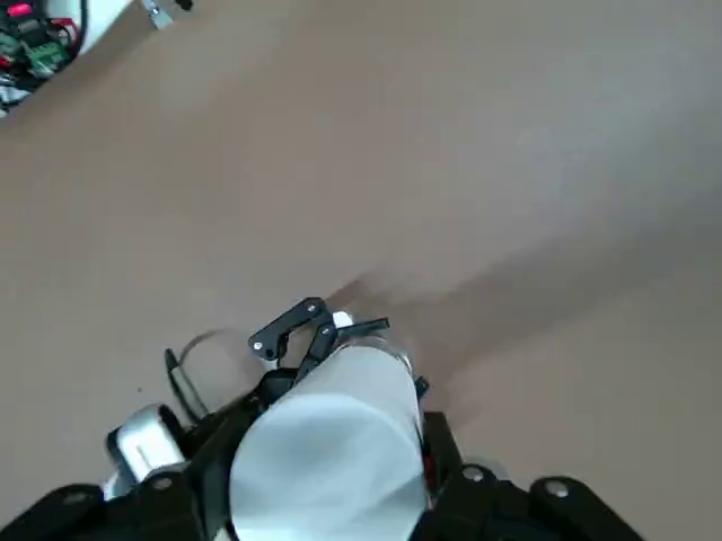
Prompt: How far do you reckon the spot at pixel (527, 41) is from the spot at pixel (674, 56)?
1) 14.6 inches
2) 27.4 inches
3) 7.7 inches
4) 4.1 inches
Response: 4) 4.1 inches

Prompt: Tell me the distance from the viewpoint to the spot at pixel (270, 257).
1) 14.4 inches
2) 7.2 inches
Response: 1) 14.4 inches

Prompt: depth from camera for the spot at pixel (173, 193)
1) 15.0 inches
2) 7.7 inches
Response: 1) 15.0 inches

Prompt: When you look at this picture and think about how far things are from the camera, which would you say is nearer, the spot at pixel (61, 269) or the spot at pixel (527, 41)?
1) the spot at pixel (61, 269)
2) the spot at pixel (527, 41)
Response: 2) the spot at pixel (527, 41)

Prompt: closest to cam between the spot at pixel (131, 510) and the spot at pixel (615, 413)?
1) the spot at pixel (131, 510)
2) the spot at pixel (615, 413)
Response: 1) the spot at pixel (131, 510)

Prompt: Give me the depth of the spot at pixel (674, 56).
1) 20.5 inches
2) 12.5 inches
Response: 2) 12.5 inches

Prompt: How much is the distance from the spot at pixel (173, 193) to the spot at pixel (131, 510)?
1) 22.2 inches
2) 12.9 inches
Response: 2) 12.9 inches

